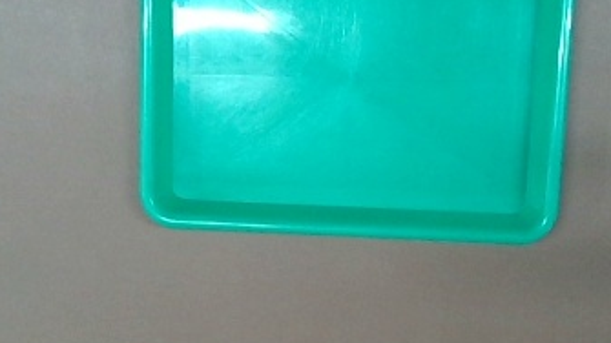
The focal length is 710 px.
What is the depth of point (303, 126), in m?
0.589
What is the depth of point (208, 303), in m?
0.614
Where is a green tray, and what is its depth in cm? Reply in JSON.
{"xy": [352, 75], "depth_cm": 58.1}
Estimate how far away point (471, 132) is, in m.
0.582
